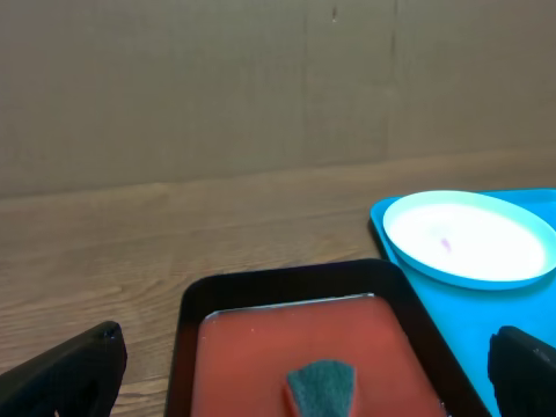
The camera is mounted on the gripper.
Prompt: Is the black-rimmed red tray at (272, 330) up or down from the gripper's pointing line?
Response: down

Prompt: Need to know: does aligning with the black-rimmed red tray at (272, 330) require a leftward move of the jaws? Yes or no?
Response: yes

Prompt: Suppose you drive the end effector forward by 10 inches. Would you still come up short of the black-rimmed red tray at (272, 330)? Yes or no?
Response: no

